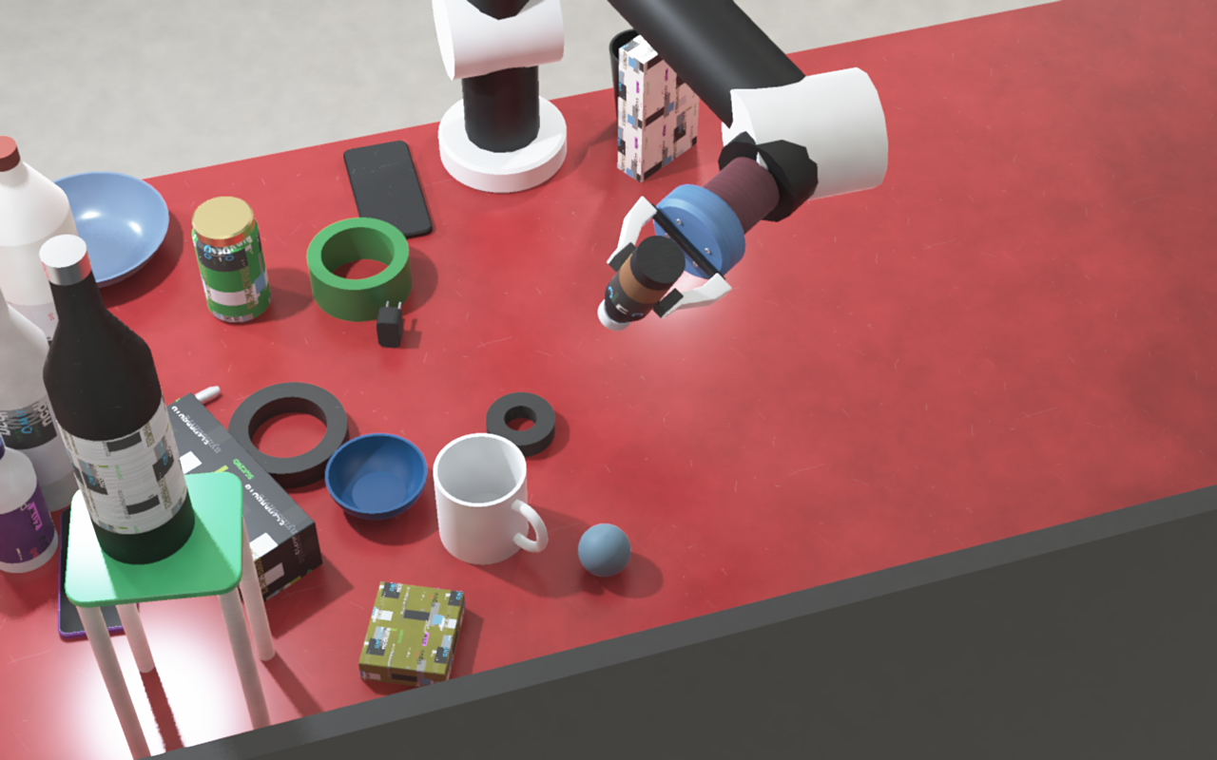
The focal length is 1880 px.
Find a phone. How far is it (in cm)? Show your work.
Location: (388, 187)
Edges: (354, 201), (419, 183)
Size in pixels = √((419 - 354)² + (201 - 183)²) = 67 px
Actual size ≈ 7.4 cm
Distance = focal length · actual size / size in pixels = 1880 · 7.4 / 67 = 207.6 cm
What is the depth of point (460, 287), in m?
1.965
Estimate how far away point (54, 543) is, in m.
1.737
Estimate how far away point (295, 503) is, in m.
1.697
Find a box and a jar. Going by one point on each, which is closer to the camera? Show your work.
Box: pixel (412, 635), depth ≈ 165.2 cm
Jar: pixel (231, 259), depth ≈ 185.5 cm
Depths: 165.2 < 185.5
Answer: box
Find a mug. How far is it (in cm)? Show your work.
Location: (484, 482)
Edges: (468, 435), (500, 561)
Size in pixels = √((500 - 468)² + (561 - 435)²) = 130 px
Actual size ≈ 11.9 cm
Distance = focal length · actual size / size in pixels = 1880 · 11.9 / 130 = 172.1 cm
